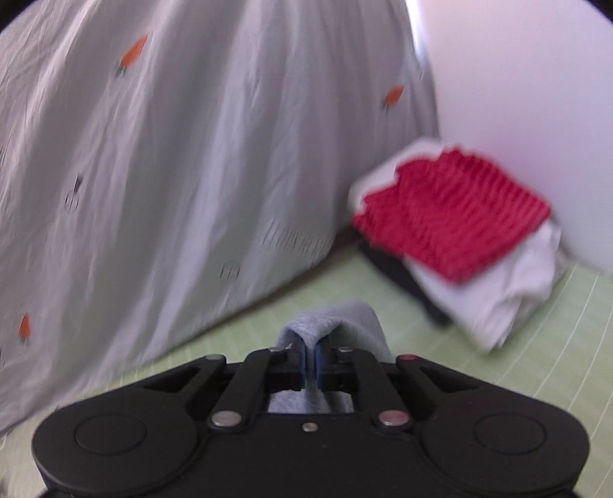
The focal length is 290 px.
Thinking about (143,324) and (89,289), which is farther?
(143,324)

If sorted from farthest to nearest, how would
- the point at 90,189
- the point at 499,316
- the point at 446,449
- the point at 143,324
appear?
the point at 143,324, the point at 90,189, the point at 499,316, the point at 446,449

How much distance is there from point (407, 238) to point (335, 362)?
28.3 cm

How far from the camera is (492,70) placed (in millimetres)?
313

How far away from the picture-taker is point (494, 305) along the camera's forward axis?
257mm

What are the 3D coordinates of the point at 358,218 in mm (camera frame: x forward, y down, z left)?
(398, -68, -61)

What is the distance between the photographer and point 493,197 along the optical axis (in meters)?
0.318

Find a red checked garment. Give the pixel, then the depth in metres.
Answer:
[452,215], 0.321 metres

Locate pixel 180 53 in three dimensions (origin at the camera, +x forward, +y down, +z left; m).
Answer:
(0.278, -0.293, 0.184)

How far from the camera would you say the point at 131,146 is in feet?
1.000

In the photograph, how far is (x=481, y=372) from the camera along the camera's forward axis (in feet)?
0.856

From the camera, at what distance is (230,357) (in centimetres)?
39.0

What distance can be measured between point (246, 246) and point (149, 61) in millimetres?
317

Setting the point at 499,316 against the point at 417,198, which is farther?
the point at 417,198

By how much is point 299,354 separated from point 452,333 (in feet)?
0.930

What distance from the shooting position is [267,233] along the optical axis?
414 mm

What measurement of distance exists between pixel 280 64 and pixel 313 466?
42.4 centimetres

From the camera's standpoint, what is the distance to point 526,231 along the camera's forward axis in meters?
0.276
